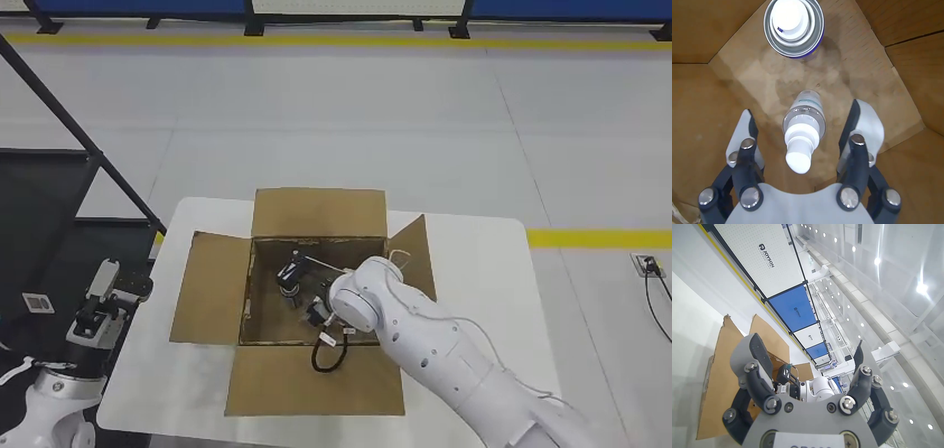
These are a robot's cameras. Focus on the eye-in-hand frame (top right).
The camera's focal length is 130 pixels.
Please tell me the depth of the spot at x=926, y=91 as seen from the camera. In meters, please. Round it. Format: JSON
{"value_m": 0.14}
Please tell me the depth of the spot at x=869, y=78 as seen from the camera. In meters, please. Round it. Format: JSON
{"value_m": 0.19}
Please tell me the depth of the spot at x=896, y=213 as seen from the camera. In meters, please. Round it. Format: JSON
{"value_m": 0.07}
